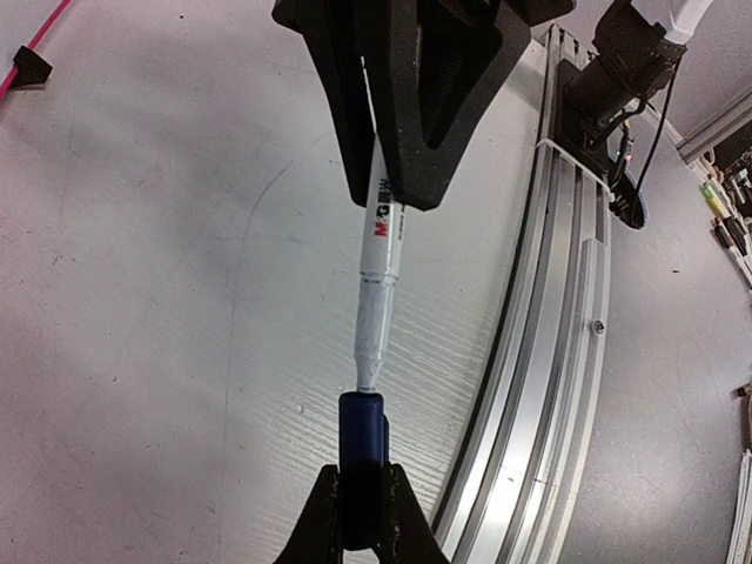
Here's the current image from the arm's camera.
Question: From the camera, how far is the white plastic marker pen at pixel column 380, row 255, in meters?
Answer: The white plastic marker pen at pixel column 380, row 255 is at a depth of 0.097 meters.

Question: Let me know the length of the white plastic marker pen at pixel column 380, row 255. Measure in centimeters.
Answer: At its longest, the white plastic marker pen at pixel column 380, row 255 measures roughly 5.2 centimeters.

